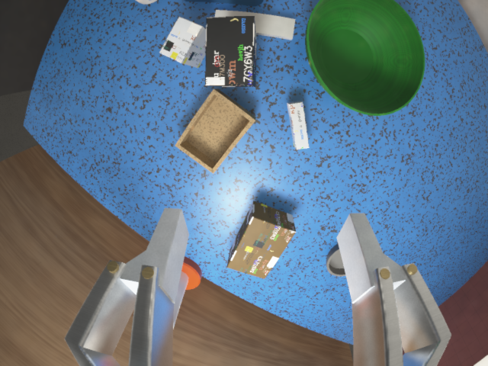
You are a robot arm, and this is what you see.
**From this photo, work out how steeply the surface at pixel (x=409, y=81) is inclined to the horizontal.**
Approximately 78°.

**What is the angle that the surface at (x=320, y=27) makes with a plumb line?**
Approximately 33°.

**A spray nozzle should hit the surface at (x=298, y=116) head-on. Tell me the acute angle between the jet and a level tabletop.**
Approximately 90°.

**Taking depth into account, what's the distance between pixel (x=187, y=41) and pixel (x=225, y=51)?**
Approximately 0.078 meters.

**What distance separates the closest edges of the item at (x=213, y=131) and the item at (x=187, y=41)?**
Approximately 0.042 meters.

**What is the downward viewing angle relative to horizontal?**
Approximately 66°.

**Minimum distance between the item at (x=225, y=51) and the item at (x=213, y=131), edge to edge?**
Approximately 0.009 meters.

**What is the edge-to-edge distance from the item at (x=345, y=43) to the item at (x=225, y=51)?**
Approximately 0.052 meters.

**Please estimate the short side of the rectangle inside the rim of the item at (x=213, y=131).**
Approximately 0.056 meters.

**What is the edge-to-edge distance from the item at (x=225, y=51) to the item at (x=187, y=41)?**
Approximately 0.019 meters.

